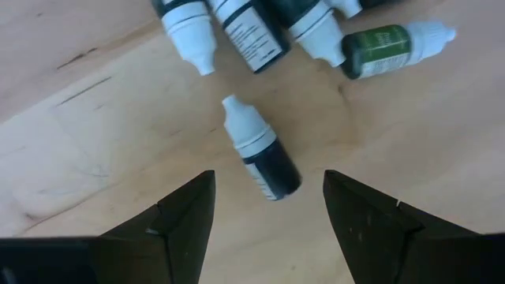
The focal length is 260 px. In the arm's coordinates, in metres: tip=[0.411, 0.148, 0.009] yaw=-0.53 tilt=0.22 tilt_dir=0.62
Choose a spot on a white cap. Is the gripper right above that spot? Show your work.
White cap: pixel (248, 128)
Spot straight below the gripper: (275, 183)
Gap right in the picture ≈ -0.011 m
Gap up in the picture ≈ 0.023 m
Picture right, in the arm's axes = (cos(yaw), sin(yaw)) = (cos(-0.53), sin(-0.53)) = (0.863, -0.506)
Picture up, in the arm's axes = (-sin(yaw), cos(yaw)) = (0.506, 0.863)
Move = gap right · picture right + gap up · picture up = -0.011 · (0.863, -0.506) + 0.023 · (0.506, 0.863) = (0.002, 0.025) m
Target = tip + move = (0.411, 0.148) + (0.002, 0.025) = (0.413, 0.173) m
Length of the move = √(0.002² + 0.025²) = 0.025 m
Lined up (within 0.02 m)? 0.025 ≥ 0.02, so no
